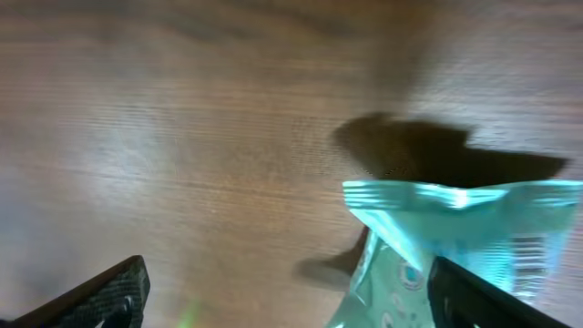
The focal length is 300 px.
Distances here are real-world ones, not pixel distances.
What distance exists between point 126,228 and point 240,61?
0.471 feet

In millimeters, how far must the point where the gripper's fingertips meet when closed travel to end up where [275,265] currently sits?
89

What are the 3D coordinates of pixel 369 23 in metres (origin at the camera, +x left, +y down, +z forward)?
(-0.027, -0.047, 0.098)

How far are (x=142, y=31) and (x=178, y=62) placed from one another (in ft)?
0.06

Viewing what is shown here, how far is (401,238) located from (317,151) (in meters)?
0.05

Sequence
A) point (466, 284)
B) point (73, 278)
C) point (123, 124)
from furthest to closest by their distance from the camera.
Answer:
point (73, 278), point (123, 124), point (466, 284)

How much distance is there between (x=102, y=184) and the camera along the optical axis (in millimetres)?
175

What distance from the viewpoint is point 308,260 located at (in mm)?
169

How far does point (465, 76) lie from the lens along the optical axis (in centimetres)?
10.0

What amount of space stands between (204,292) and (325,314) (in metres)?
0.09

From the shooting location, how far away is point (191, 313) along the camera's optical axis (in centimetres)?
23.7

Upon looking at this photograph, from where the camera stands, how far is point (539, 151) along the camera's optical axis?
0.355 ft

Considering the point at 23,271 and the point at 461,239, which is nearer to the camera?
the point at 461,239

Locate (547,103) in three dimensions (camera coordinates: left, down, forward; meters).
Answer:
(-0.088, -0.020, 0.099)

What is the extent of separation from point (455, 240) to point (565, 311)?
0.10m

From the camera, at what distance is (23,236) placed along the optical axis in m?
0.23

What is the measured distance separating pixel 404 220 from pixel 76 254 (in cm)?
24.6

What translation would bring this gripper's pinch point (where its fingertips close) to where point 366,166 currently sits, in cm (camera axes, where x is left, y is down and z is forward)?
(-3.4, -3.4, 3.3)

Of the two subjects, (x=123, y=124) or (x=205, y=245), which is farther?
(x=205, y=245)

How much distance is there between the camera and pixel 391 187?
0.368 feet

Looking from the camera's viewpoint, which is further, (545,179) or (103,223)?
(103,223)

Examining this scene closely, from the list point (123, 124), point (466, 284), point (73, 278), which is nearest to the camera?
point (466, 284)

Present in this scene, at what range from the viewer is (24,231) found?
22.8cm

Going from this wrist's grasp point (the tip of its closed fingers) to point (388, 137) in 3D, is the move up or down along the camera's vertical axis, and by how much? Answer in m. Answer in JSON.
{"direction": "up", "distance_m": 0.045}

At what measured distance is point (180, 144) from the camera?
145 millimetres

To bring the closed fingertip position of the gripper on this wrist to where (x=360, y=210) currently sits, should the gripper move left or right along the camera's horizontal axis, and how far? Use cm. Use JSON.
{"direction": "right", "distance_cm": 2.8}

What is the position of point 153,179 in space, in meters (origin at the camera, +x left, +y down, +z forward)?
(0.075, 0.009, 0.162)
